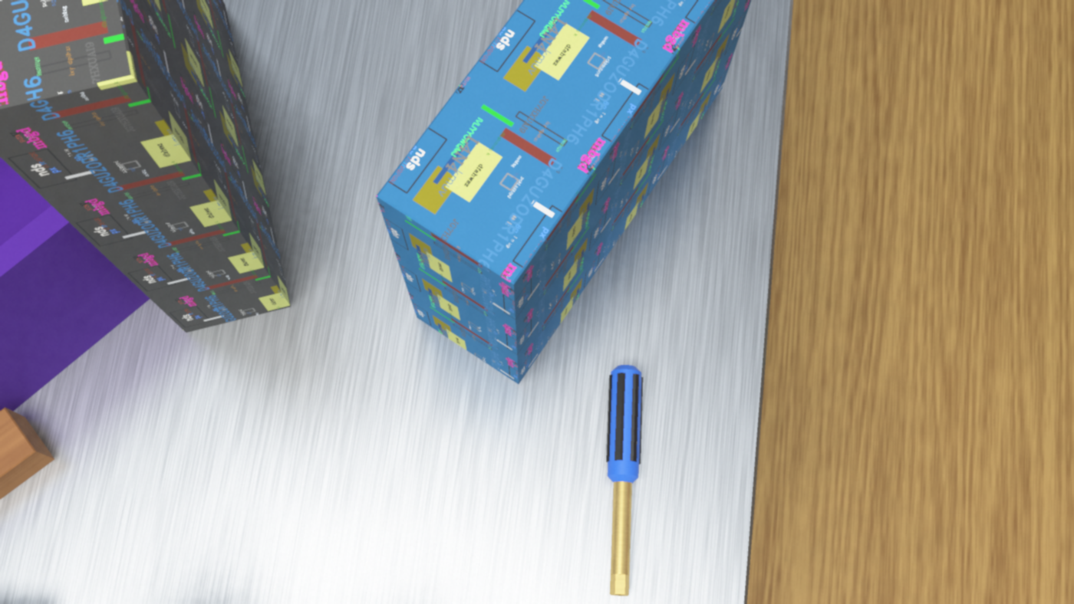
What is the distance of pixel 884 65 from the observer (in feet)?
5.43

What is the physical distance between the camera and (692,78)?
57.6 centimetres

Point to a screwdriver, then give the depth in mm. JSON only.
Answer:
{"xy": [623, 465], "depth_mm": 619}

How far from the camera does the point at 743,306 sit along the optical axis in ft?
2.16

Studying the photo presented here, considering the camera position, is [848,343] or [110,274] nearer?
[110,274]

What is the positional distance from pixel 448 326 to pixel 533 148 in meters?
0.16

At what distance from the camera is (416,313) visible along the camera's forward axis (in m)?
0.65

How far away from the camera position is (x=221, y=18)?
671 millimetres

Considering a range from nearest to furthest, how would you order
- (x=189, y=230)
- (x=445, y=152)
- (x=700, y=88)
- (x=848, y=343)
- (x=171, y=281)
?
(x=445, y=152), (x=189, y=230), (x=171, y=281), (x=700, y=88), (x=848, y=343)

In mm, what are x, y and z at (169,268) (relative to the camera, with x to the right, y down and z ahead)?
(-165, -15, 561)

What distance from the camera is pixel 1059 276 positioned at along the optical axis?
1575 millimetres

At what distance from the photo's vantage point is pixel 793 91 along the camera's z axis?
1.65 metres

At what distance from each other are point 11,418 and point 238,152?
173 millimetres

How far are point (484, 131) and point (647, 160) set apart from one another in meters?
0.13

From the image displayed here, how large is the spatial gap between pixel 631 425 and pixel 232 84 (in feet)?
0.89

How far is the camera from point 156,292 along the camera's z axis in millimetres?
585

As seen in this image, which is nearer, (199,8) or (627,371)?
(199,8)

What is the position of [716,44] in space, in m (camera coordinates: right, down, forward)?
(0.083, -0.120, 0.581)
